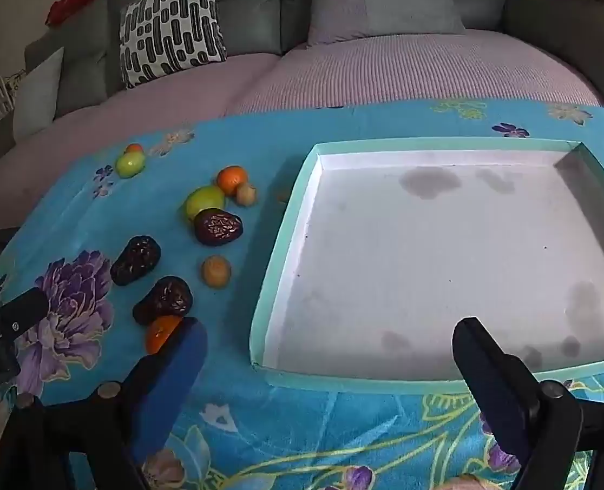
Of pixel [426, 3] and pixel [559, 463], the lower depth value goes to pixel [559, 463].
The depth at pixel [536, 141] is 26.3 centimeters.
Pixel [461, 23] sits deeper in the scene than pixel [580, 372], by 51.6 centimeters.
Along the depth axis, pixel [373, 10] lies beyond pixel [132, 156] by 23.2 centimeters.
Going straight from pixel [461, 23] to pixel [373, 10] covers 24.2 centimeters.
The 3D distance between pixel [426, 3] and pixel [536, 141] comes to 59.6 centimeters.
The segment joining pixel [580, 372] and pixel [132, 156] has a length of 52.3 centimeters.
